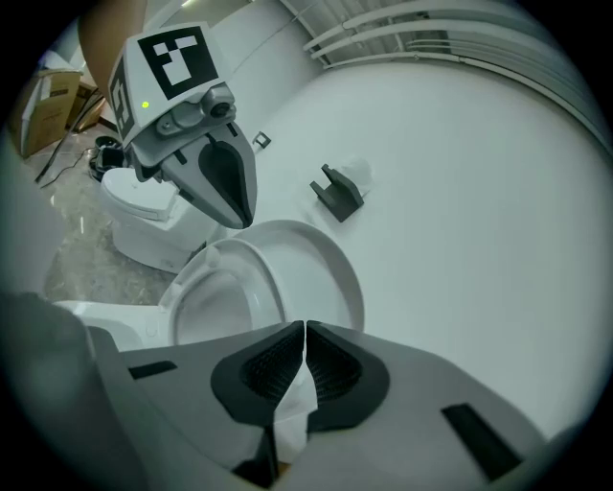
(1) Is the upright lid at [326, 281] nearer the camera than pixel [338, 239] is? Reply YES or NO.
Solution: YES
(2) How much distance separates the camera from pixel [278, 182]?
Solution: Roughly 76.2 cm from the viewpoint.
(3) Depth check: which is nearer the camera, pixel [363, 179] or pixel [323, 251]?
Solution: Pixel [323, 251] is the nearer one.
